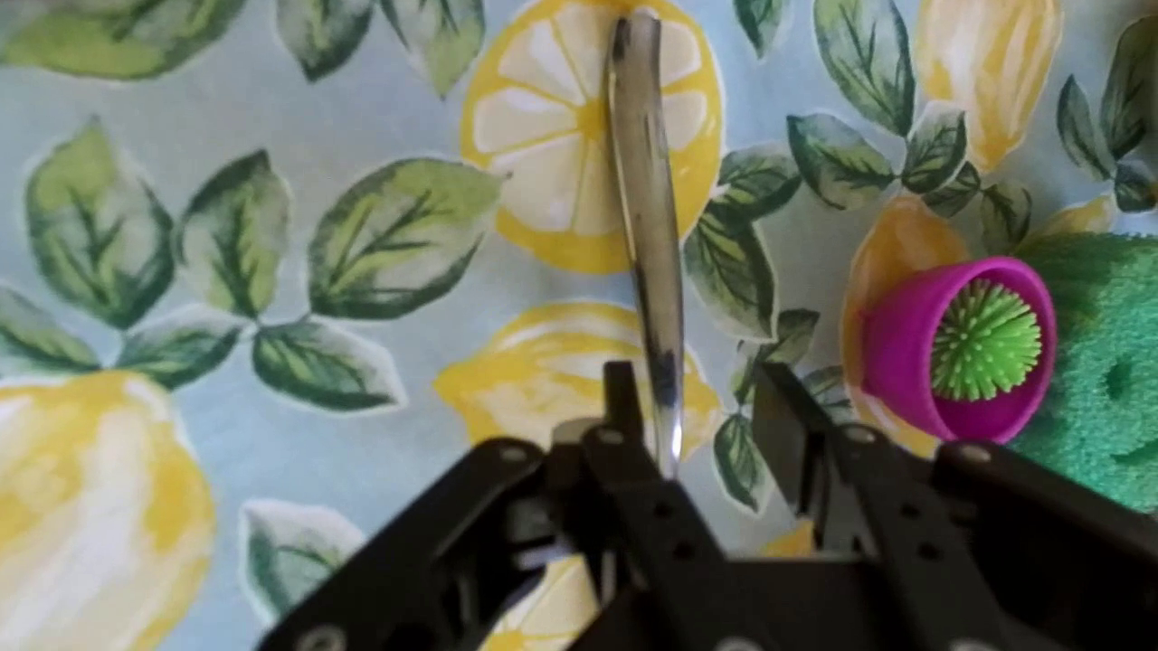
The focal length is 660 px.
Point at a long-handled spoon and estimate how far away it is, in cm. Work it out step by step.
Location: (656, 240)
Opposite edges: (627, 247), (679, 242)
Apparent size = √((679 - 627)² + (247 - 242)²) = 52 px
Real size ≈ 1.5 cm
Distance = focal length × real size / apparent size = 660 × 1.5 / 52 = 19.0 cm
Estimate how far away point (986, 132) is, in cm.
23.3
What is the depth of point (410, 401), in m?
0.170
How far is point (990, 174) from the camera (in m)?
0.236
